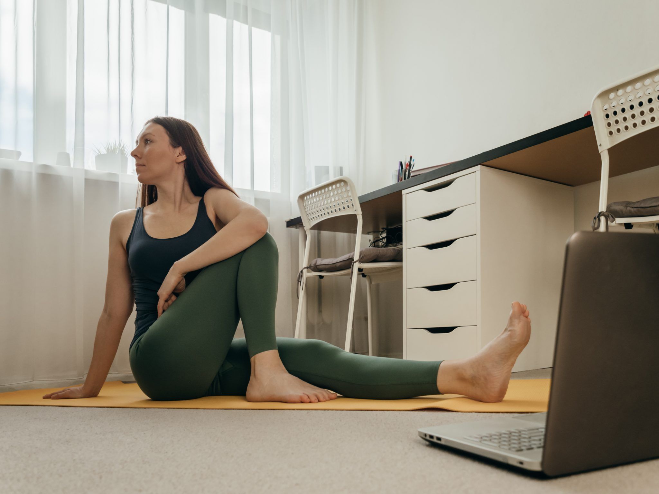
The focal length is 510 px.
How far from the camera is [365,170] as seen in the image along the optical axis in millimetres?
3125

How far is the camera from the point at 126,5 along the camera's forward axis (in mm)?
2297

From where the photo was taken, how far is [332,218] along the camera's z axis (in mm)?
2504

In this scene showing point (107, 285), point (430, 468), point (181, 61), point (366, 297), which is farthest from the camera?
point (366, 297)

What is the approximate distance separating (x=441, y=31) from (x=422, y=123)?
530mm

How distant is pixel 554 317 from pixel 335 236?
1.30 m

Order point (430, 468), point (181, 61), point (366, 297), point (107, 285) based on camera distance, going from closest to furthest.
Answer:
point (430, 468)
point (107, 285)
point (181, 61)
point (366, 297)

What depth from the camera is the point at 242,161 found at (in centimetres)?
263

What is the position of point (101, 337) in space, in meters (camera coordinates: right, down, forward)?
(-0.61, 0.24, 1.36)

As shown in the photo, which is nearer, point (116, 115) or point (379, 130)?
point (116, 115)

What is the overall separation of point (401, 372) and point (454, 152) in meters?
1.98

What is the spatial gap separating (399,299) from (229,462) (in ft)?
7.95

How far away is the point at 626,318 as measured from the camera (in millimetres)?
480

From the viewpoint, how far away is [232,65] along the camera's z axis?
259cm

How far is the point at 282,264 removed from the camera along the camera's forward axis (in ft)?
8.71

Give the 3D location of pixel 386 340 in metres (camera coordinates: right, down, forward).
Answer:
(0.33, 0.54, 2.95)

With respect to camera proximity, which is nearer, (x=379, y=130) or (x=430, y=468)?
(x=430, y=468)

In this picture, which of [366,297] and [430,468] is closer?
[430,468]

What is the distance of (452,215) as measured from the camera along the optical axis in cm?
182

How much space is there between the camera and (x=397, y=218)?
8.63 feet

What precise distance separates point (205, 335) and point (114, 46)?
1675 mm

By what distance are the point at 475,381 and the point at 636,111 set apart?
899mm

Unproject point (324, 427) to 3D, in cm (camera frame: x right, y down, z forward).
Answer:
(-1, 30, 84)
